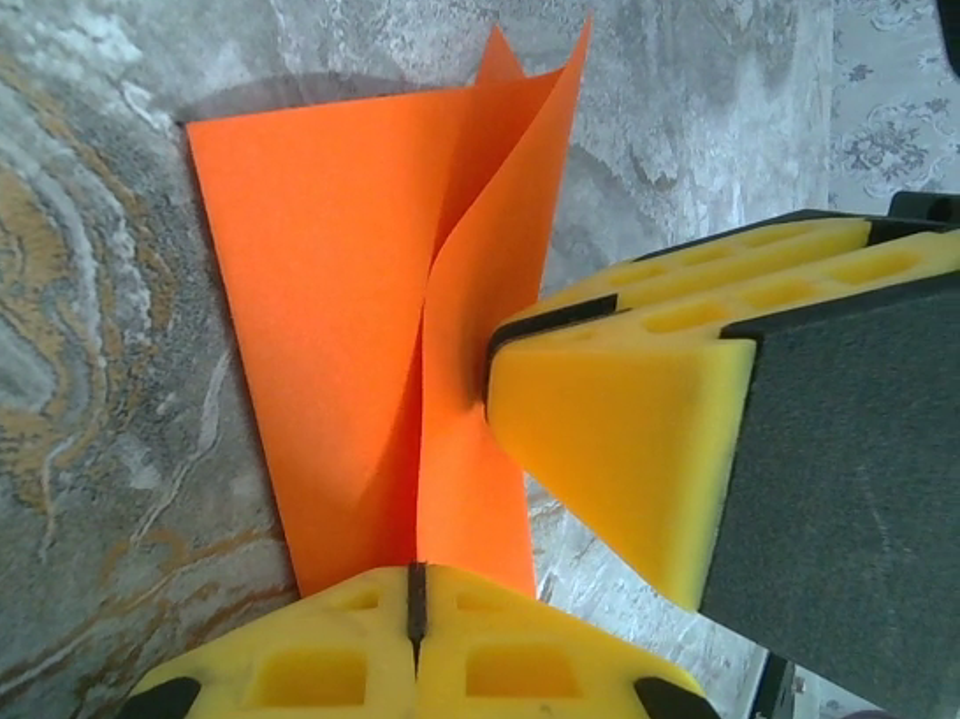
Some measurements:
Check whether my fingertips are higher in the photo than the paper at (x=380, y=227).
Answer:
no
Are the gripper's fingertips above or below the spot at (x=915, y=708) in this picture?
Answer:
above
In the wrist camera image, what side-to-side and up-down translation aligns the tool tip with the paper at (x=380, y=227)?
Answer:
0.5 centimetres left; 4.7 centimetres up
